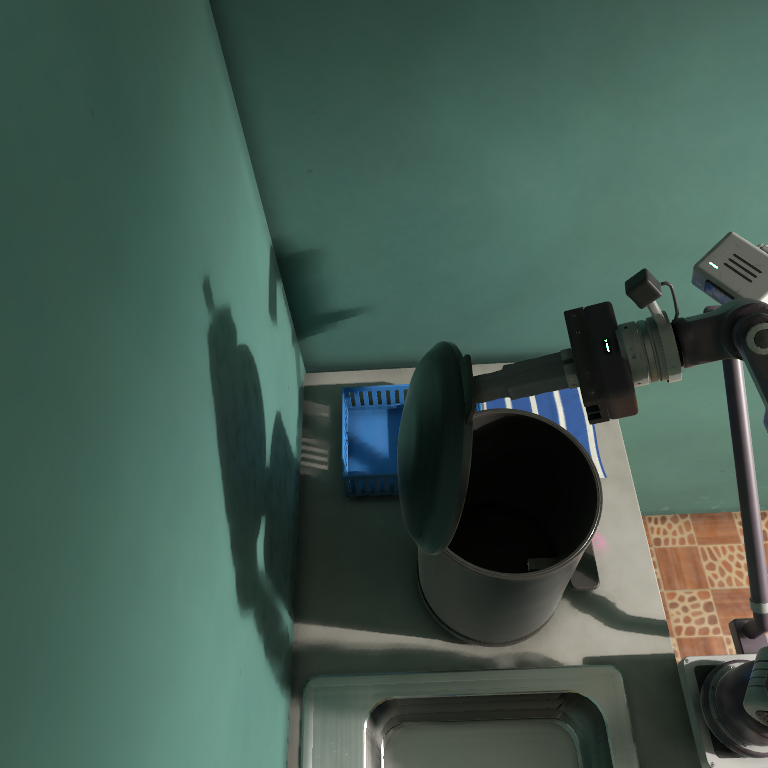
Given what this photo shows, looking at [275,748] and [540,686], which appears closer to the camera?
[275,748]

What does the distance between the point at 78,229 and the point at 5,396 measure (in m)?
0.146

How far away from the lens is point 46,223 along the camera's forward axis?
43.2 cm

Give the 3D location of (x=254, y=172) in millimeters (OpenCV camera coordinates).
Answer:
(-195, -319, 1071)

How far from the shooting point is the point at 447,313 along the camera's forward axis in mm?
1364

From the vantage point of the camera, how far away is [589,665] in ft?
3.734

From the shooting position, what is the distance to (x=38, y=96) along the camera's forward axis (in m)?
0.430

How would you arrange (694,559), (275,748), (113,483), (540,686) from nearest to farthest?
1. (113,483)
2. (275,748)
3. (540,686)
4. (694,559)

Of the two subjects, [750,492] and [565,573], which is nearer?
[565,573]

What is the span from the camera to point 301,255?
1222 millimetres

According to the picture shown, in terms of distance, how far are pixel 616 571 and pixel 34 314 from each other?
42.21 inches

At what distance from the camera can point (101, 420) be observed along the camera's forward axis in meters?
0.495

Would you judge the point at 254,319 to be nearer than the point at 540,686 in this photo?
Yes

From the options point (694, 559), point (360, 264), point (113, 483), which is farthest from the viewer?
point (694, 559)

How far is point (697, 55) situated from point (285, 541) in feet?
3.055

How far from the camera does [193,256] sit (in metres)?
0.736

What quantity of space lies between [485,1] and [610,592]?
3.026ft

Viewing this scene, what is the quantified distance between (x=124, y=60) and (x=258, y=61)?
1.266 feet

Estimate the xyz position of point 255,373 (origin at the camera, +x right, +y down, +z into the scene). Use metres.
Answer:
(-0.183, -0.015, 1.010)

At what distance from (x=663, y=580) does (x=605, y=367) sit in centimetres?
167.4

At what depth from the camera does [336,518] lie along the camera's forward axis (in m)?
1.304

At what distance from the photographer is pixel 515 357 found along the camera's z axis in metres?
1.491

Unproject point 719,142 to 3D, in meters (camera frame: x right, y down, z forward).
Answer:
(0.494, -0.356, 1.047)
